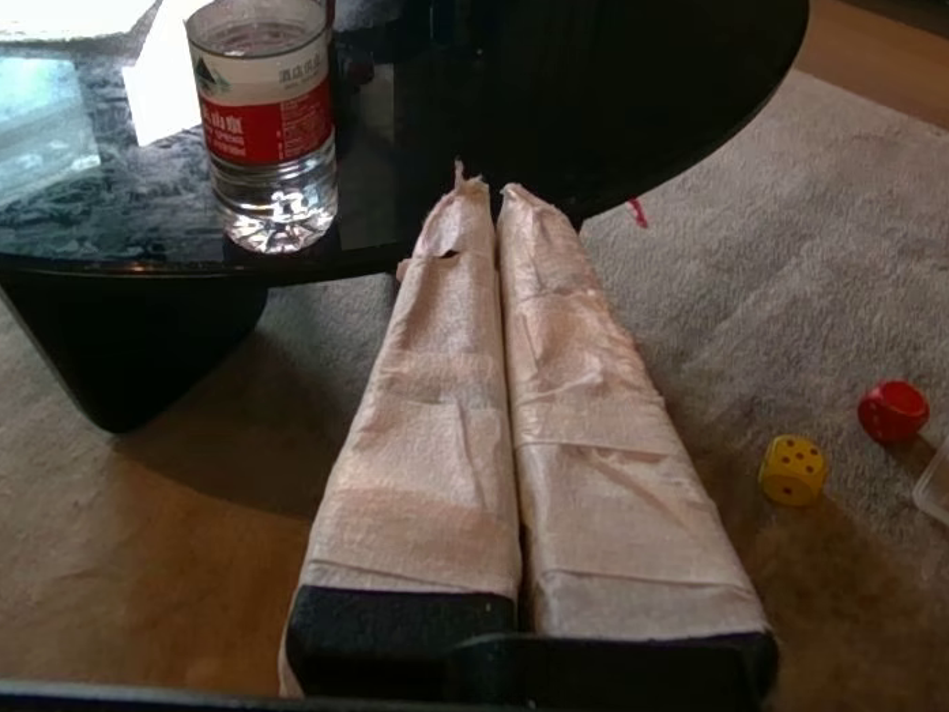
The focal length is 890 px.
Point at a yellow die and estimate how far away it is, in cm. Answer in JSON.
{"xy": [790, 468], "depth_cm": 85.5}
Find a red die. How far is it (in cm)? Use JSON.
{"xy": [893, 413], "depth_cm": 90.8}
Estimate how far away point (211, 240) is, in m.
0.486
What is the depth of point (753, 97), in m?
0.609
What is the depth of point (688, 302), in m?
1.094
